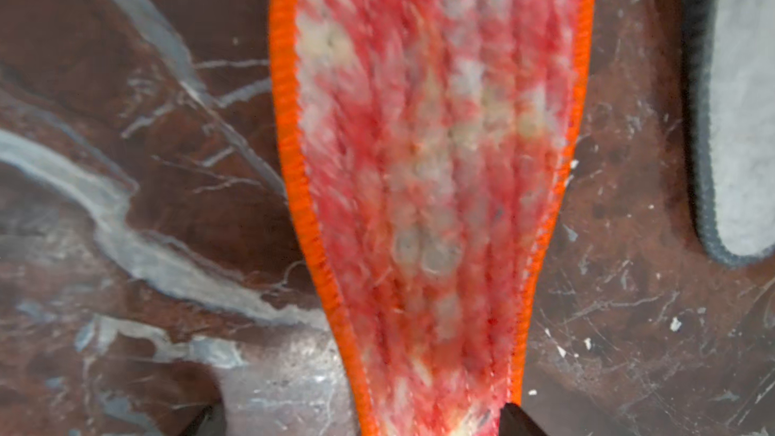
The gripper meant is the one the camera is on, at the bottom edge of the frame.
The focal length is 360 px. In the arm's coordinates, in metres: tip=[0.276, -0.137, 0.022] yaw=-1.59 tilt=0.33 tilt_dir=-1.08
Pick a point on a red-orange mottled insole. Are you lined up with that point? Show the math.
Red-orange mottled insole: pixel (431, 3)
Where the gripper would land: (359, 412)
Gap right in the image ≈ 0.015 m
Gap up in the image ≈ 0.094 m
Image right, in the arm's axes = (cos(yaw), sin(yaw)) = (cos(-1.59), sin(-1.59)) = (-0.019, -1.000)
Image up, in the arm's axes = (-sin(yaw), cos(yaw)) = (1.000, -0.019)
Move = gap right * image right + gap up * image up = 0.015 * (-0.019, -1.000) + 0.094 * (1.000, -0.019) = (0.094, -0.017) m
New position = tip + move = (0.276, -0.137) + (0.094, -0.017) = (0.370, -0.154) m
Length of the move = sqrt(0.094^2 + (-0.017)^2) = 0.096 m
Lined up (within 0.02 m)? 0.096 >= 0.02, so no
